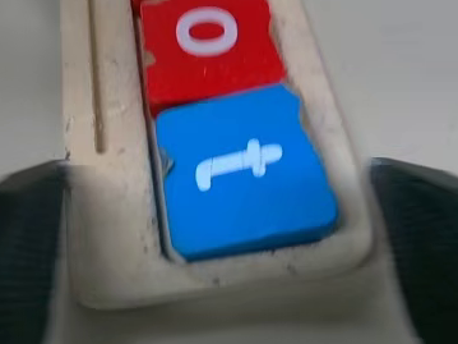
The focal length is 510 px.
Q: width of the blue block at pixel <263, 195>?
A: Maybe 1.2 inches.
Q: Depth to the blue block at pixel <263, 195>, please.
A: 3.7 inches.
